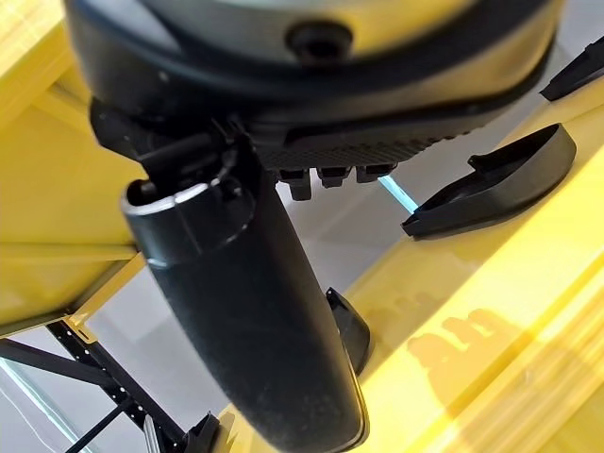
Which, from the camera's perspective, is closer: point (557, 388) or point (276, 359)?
point (276, 359)

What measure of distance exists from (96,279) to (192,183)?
0.67 m

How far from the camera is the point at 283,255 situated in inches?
2.55

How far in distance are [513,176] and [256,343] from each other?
332mm

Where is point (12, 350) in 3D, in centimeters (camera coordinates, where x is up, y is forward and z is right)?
(-18.2, 45.0, -46.3)

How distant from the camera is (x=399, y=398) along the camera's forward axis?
234mm

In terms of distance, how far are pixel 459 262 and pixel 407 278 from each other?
0.10 meters

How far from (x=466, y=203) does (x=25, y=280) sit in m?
0.59

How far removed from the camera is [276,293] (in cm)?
6.4

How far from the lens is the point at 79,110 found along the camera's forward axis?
0.23 meters

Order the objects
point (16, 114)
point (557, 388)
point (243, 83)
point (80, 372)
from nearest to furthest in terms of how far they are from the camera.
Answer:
point (243, 83) → point (557, 388) → point (16, 114) → point (80, 372)

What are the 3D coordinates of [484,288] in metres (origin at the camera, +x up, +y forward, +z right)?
(-0.046, 0.257, 0.165)

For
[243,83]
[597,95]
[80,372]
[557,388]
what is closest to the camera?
[243,83]

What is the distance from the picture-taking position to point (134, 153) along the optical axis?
0.06 metres

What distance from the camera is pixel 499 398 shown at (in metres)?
0.18

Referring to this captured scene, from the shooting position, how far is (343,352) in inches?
3.32

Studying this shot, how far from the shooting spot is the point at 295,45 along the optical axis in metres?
0.04

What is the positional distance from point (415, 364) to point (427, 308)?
0.241 ft

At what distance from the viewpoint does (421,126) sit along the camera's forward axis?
2.39 inches

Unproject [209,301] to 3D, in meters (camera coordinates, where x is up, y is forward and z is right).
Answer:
(-0.014, 0.061, -0.020)

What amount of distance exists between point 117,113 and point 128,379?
0.72 m

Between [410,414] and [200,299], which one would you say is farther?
[410,414]

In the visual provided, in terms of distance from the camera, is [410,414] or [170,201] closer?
[170,201]
